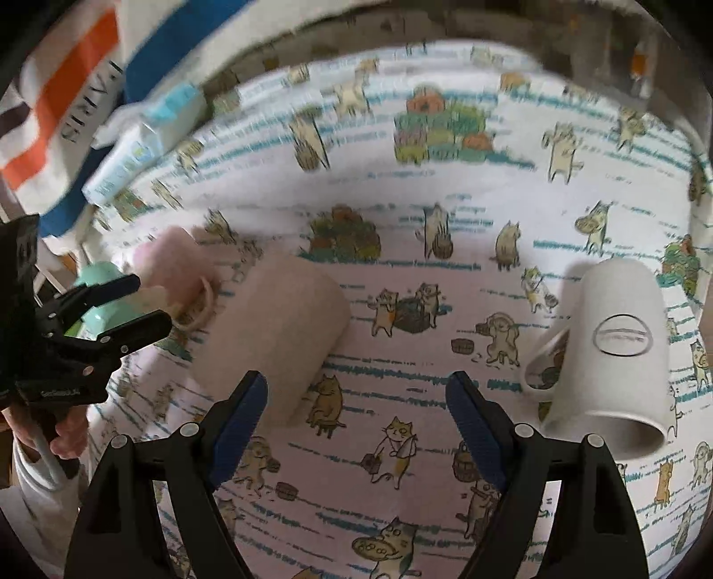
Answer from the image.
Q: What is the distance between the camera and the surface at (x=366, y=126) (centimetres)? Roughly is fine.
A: 17 centimetres
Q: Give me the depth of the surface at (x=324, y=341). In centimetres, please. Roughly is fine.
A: 18 centimetres
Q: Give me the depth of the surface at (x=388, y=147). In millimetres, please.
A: 179 millimetres
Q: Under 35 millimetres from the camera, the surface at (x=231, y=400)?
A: no
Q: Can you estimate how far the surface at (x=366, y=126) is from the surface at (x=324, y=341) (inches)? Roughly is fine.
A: 6 inches
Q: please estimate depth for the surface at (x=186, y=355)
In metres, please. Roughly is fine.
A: 0.24 metres
